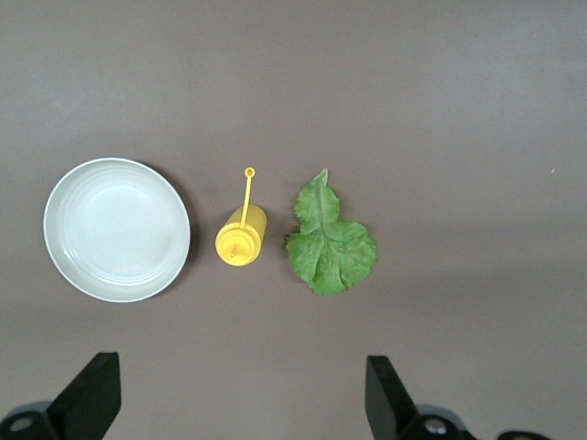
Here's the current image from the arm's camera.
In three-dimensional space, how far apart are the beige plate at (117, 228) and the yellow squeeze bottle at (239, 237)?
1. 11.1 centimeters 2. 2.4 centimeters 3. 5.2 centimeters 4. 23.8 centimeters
4
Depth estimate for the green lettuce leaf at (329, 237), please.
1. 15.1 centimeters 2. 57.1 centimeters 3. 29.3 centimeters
2
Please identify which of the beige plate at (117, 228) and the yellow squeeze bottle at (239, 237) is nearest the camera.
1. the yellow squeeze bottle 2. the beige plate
1
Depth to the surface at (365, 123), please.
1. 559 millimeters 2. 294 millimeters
1
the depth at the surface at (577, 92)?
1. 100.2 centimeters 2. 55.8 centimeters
2
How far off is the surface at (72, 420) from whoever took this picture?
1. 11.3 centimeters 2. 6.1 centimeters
1
